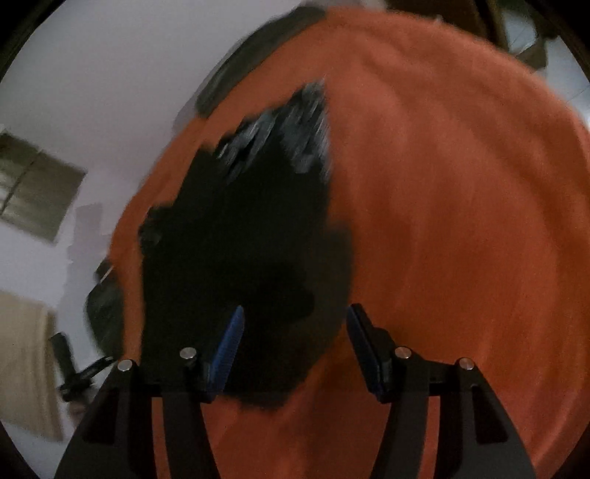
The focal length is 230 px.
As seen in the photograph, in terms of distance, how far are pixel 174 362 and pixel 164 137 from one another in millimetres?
1273

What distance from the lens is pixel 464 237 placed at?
0.14 m

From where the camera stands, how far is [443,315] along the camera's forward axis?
139 mm

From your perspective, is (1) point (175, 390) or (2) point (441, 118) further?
(2) point (441, 118)

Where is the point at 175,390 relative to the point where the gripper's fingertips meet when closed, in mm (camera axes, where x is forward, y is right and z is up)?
(-73, -40, -11)

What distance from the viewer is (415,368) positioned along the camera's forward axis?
6.6 cm

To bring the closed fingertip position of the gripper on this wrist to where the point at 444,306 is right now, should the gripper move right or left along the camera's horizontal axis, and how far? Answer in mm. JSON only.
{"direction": "right", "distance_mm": 114}

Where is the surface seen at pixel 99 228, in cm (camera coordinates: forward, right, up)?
(95.6, -112.4, 11.1)

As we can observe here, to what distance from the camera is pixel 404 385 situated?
0.193ft

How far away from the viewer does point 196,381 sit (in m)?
0.07

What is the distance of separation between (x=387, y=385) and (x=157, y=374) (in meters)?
0.08

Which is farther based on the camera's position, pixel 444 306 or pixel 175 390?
pixel 444 306

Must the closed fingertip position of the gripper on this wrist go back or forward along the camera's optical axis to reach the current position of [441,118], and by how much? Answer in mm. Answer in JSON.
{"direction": "forward", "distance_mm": 50}

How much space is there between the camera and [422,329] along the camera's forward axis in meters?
0.15

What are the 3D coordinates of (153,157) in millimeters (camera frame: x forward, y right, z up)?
(1030, -786, 508)

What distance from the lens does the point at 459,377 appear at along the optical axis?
0.06 m

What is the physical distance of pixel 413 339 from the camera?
0.15 m

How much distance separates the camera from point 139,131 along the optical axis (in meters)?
0.87

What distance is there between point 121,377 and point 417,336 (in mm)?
184

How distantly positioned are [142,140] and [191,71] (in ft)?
1.49

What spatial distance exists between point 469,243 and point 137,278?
0.74 metres

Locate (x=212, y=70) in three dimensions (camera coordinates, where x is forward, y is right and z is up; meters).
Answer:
(0.774, -0.379, 0.832)

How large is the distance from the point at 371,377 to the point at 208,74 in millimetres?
1201
